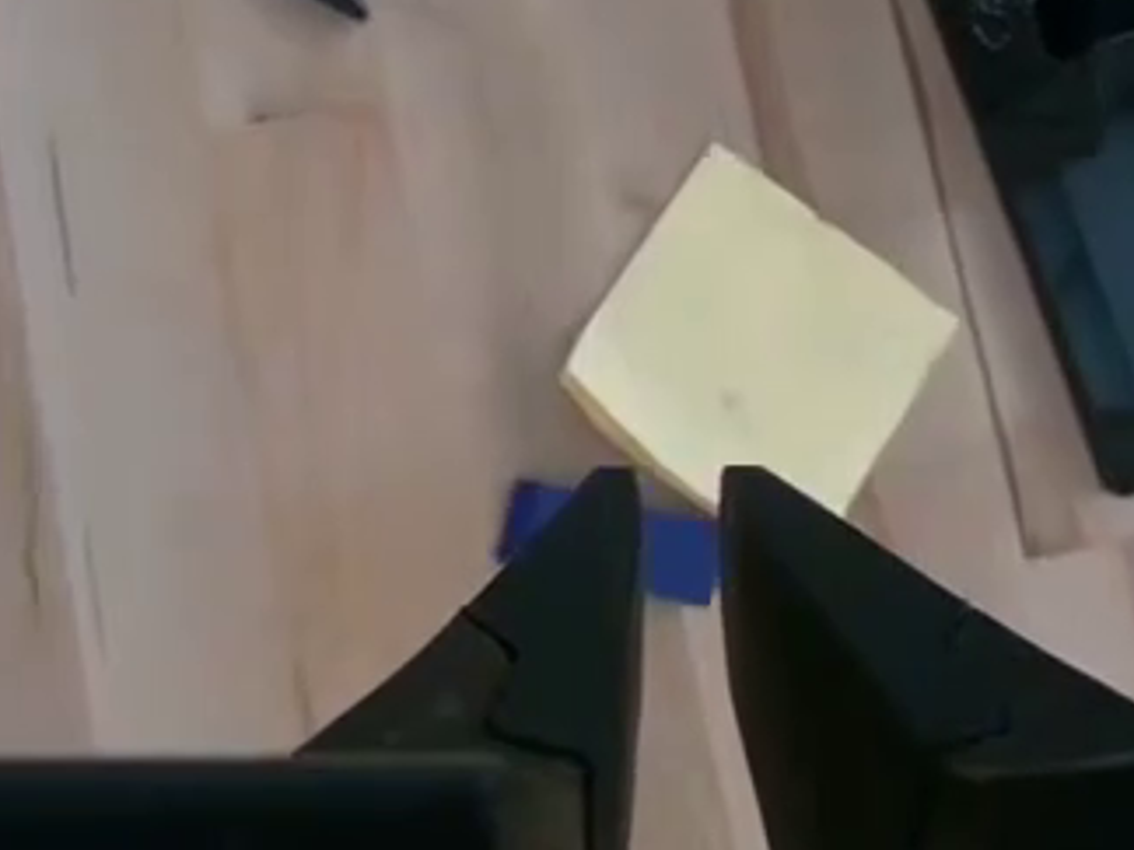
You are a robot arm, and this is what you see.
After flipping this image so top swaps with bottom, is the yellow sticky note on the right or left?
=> right
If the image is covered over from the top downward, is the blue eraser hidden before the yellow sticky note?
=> no
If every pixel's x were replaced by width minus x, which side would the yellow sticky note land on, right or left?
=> left
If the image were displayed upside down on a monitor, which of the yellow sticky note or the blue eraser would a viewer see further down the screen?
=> the yellow sticky note
